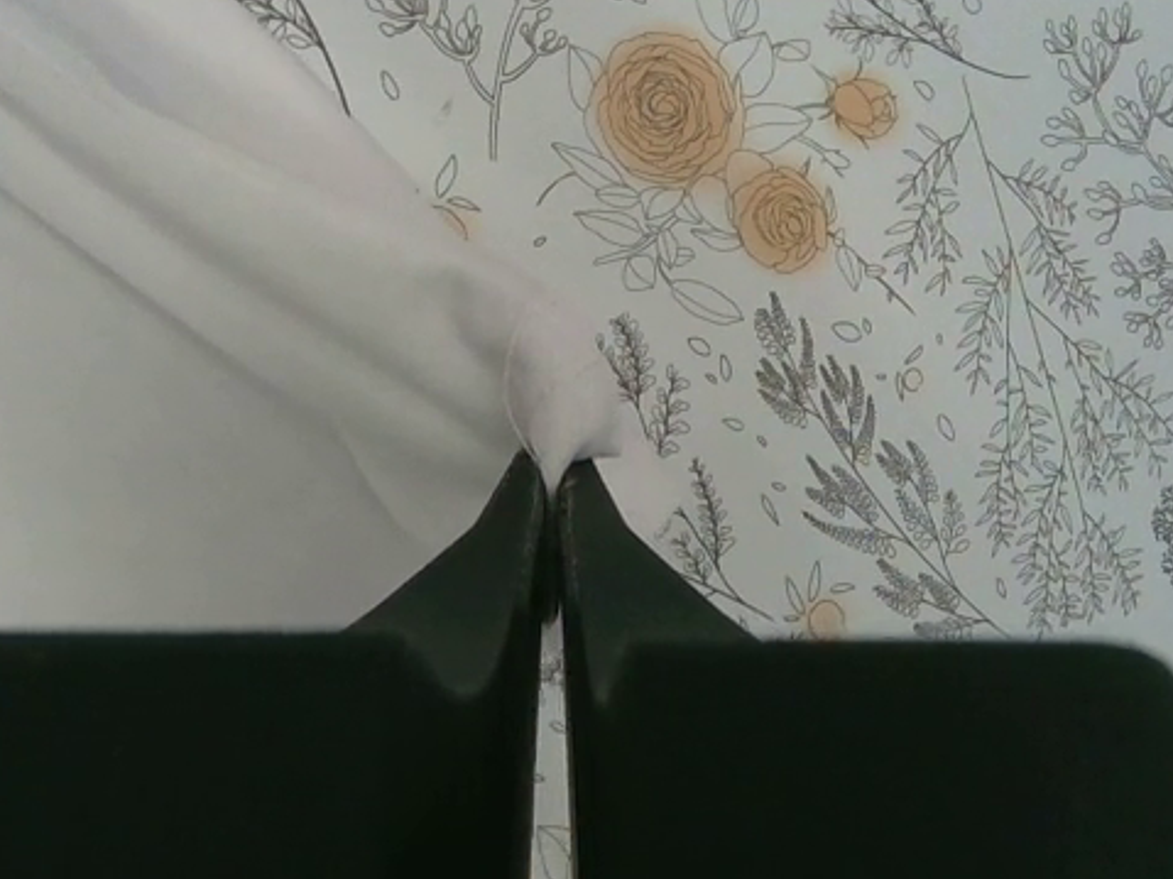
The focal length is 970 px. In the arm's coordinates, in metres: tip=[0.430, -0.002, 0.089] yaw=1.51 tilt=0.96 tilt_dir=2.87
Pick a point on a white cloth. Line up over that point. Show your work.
White cloth: pixel (138, 353)
Spot straight below the gripper: (477, 452)
Offset right in the picture ≈ -0.070 m
Offset up in the picture ≈ 0.020 m
Picture right, in the arm's axes = (cos(yaw), sin(yaw)) = (cos(1.51), sin(1.51)) = (0.061, 0.998)
Picture up, in the arm's axes = (-sin(yaw), cos(yaw)) = (-0.998, 0.061)
Move = offset right × picture right + offset up × picture up = -0.070 × (0.061, 0.998) + 0.020 × (-0.998, 0.061) = (-0.024, -0.069) m
Target = tip + move = (0.430, -0.002) + (-0.024, -0.069) = (0.406, -0.071) m
Length of the move = √((-0.024)² + (-0.069)²) = 0.073 m
Lined up to begin with (within 0.02 m)? 0.073 ≥ 0.02, so no
